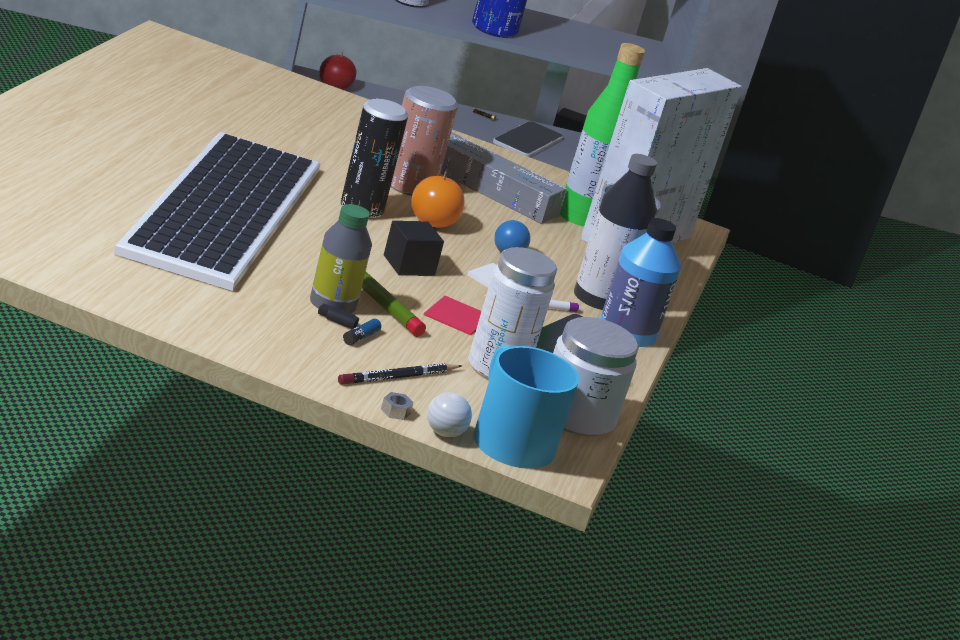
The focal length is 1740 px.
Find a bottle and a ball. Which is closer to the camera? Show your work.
Bottle: pixel (598, 136), depth ≈ 212.9 cm
Ball: pixel (449, 414), depth ≈ 163.6 cm
Depths: 163.6 < 212.9
Closer: ball
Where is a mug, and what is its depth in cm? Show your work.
Location: (522, 410)
Edge pixels: (505, 463), (541, 349)
Apparent span = sqrt((541 - 505)^2 + (463 - 349)^2) = 120 px
Physical span ≈ 11.8 cm
Distance from the camera = focal length * physical span / apparent span = 1740 * 11.8 / 120 = 171.1 cm
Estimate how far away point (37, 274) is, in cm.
173.6
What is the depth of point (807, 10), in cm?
376.4
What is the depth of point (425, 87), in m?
2.121
